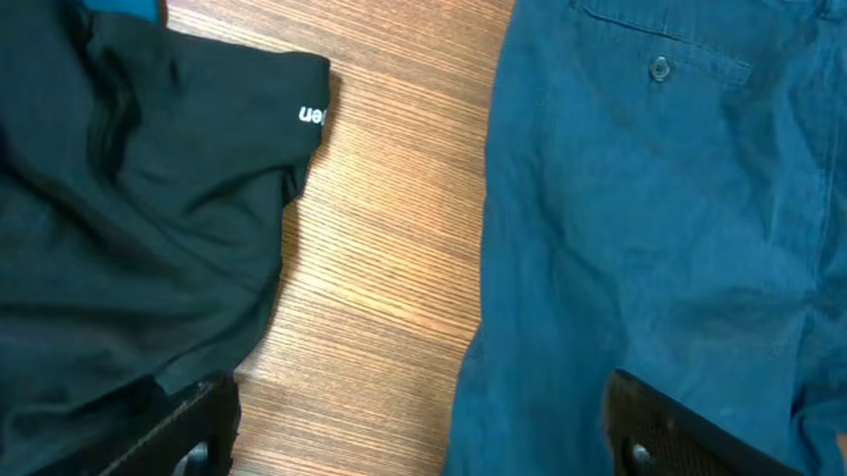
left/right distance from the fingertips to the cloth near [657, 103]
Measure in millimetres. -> right 146
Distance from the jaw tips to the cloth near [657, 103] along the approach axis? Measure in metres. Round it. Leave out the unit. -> 0.21
